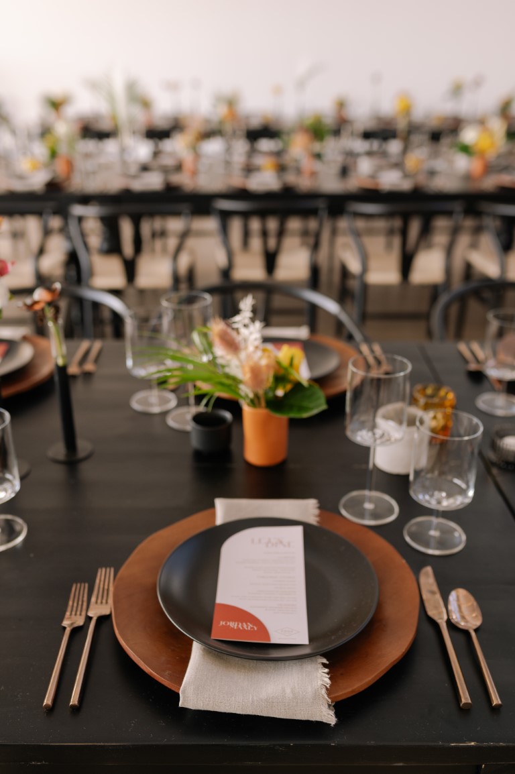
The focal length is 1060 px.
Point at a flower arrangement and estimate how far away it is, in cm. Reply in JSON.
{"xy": [244, 368], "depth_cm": 138.1}
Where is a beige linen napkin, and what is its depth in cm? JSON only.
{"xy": [258, 676], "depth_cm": 107.9}
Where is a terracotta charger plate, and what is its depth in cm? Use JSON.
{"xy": [342, 662], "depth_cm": 109.9}
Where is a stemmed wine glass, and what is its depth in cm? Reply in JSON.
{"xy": [374, 428], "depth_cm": 138.0}
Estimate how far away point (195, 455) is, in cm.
151.4
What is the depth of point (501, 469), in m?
1.475
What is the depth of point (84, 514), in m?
1.367
